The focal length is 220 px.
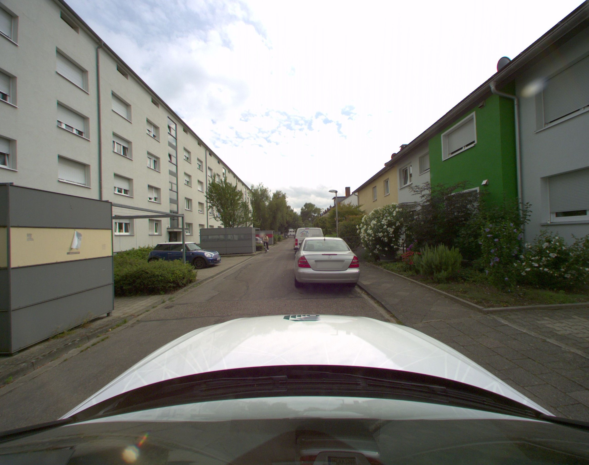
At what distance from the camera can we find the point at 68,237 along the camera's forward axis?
3667mm

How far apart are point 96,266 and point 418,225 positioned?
8882mm

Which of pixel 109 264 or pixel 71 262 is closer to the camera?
pixel 71 262

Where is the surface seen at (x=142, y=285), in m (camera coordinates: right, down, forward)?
(-4.36, 1.50, 6.18)

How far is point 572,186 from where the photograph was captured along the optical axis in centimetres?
572

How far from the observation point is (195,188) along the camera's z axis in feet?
88.8

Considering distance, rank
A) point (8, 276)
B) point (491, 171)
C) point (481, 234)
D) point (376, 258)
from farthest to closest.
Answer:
point (376, 258), point (491, 171), point (481, 234), point (8, 276)

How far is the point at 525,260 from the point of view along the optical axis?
15.7 feet

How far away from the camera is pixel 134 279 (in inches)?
244

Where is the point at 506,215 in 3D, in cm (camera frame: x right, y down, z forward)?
(529, -40, 560)

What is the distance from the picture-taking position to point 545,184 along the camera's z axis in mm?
6326

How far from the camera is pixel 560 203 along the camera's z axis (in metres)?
6.02

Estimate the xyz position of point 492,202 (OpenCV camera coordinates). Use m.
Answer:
(5.50, -0.82, 6.26)

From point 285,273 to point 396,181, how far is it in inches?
429

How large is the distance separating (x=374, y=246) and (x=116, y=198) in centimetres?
1683

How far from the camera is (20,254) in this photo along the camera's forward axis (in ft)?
9.85

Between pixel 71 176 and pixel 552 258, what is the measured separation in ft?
65.3

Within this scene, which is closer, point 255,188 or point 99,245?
point 99,245

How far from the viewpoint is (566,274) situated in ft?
14.8

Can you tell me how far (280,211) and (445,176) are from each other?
134ft

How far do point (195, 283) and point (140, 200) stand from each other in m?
14.1

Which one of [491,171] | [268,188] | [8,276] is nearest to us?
[8,276]

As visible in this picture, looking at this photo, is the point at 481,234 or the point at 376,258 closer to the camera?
the point at 481,234
